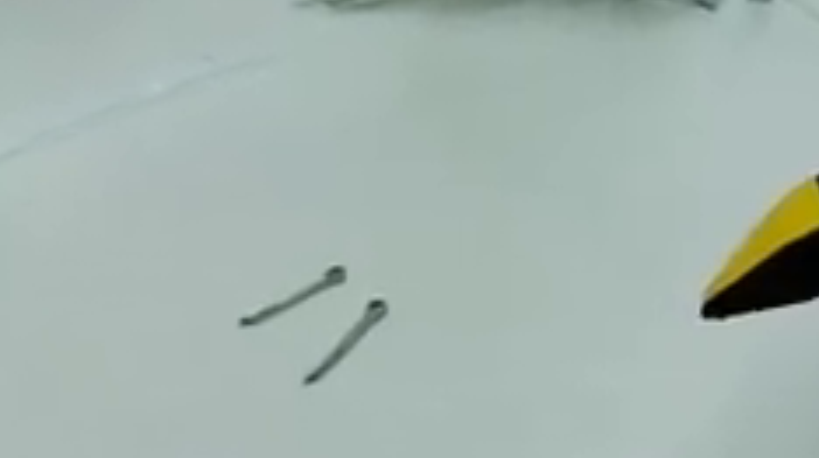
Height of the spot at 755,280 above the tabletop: 2.9 inches
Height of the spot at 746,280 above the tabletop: 2.9 inches
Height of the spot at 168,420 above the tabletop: 0.0 inches
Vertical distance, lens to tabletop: 7.0 inches
